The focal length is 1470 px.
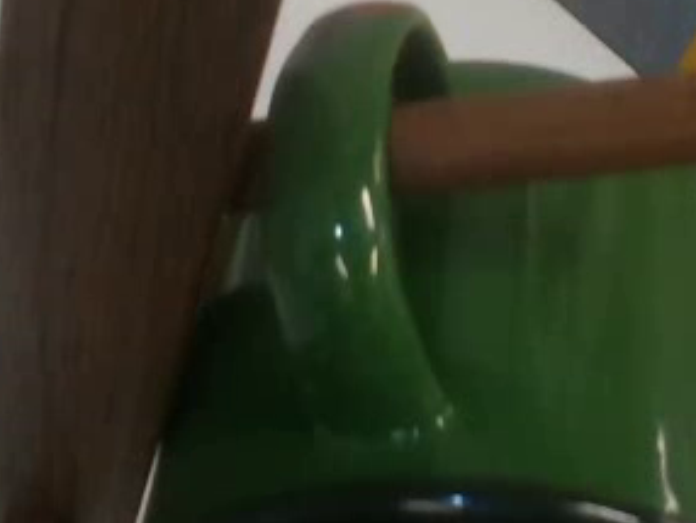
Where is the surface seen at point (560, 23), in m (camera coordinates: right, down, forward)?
(0.087, -0.098, 0.597)

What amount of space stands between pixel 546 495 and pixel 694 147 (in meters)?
0.037

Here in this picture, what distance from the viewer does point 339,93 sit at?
0.488 feet

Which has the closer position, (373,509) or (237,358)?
(373,509)

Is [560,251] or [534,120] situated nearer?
[534,120]

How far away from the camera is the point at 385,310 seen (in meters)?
0.145

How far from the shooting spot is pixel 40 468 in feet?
0.593

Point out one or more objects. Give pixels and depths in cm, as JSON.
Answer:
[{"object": "wooden peg stand", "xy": [122, 161], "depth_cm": 13.9}, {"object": "glossy green mug", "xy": [534, 380], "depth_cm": 15.6}]

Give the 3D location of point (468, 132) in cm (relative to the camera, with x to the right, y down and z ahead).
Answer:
(1.2, -1.3, 14.5)

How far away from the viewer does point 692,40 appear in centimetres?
95.9

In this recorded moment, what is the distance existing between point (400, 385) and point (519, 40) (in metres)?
0.449

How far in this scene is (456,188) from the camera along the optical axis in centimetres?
14.8

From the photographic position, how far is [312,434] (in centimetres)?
15.3

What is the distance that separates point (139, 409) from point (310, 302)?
0.036 metres

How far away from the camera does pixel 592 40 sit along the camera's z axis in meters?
0.597

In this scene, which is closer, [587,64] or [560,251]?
[560,251]

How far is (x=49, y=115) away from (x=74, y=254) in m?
0.018

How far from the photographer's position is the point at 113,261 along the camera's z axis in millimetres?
150
